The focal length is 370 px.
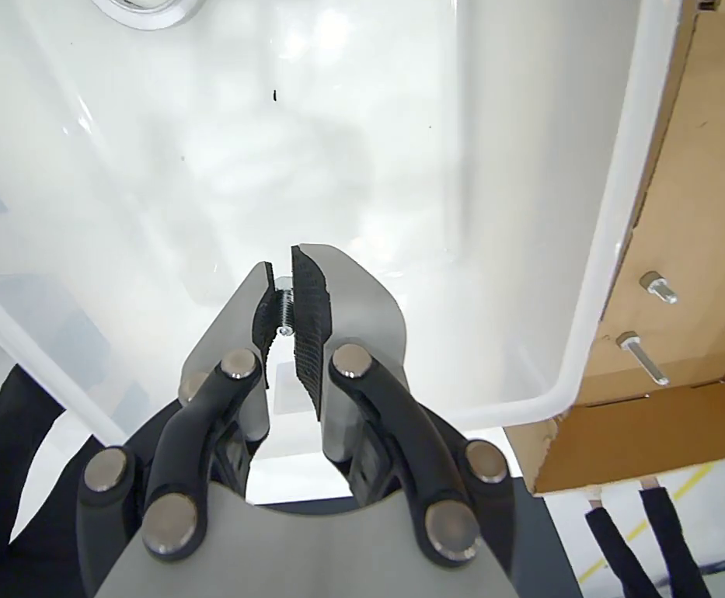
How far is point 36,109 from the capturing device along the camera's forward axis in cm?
14.3

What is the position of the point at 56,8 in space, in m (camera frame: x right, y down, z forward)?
(-0.122, -0.116, 0.122)

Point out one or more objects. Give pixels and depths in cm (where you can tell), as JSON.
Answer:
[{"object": "bolt", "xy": [284, 321]}, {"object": "tray", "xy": [622, 186], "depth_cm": 9.7}]

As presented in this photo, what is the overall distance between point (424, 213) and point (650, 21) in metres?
0.136

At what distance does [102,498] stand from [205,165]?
154mm

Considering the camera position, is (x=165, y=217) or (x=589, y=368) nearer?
(x=165, y=217)

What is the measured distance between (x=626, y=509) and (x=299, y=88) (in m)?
3.644

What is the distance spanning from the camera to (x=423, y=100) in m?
0.166

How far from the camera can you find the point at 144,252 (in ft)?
0.666

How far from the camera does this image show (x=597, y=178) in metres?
0.100

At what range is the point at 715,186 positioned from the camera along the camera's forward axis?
0.218 m

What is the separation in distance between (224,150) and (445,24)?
11.2 cm

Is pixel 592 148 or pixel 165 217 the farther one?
pixel 165 217

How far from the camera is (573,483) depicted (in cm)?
30.5

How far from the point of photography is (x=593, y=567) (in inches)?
155.01

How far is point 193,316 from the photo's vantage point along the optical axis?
0.787ft

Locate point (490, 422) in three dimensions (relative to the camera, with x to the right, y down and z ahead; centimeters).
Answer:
(5.3, 5.3, 16.9)

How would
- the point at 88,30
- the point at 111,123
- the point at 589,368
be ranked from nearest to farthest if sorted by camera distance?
the point at 88,30 → the point at 111,123 → the point at 589,368
